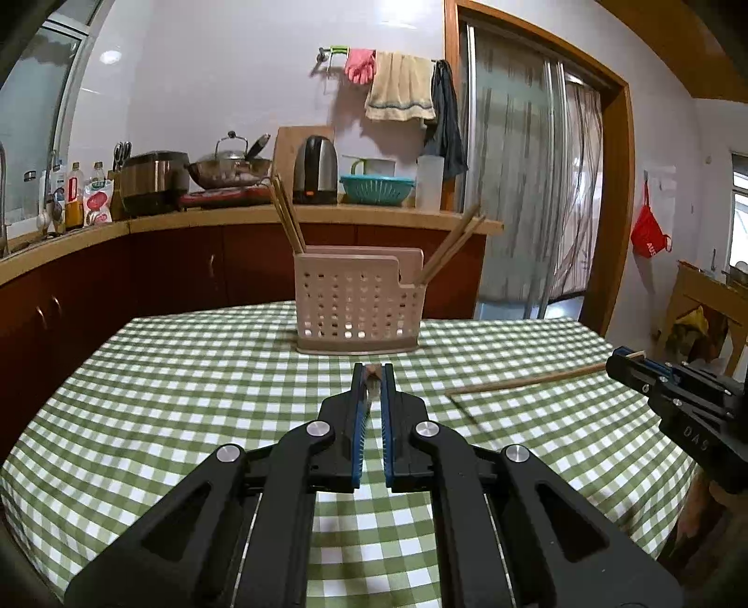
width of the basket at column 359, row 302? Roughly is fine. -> 0.18m
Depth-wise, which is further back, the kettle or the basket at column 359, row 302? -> the kettle
